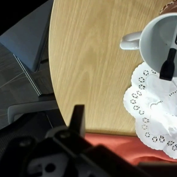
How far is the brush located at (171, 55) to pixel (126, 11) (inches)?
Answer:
approx. 4.9 in
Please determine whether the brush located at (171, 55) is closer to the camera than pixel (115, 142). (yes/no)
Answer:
yes
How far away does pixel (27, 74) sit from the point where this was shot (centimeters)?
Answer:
approx. 174.4 cm
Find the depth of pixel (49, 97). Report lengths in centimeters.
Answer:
approx. 86.5 cm
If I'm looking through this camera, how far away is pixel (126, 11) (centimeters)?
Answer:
approx. 38.1 cm
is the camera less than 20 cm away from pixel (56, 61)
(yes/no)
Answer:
no
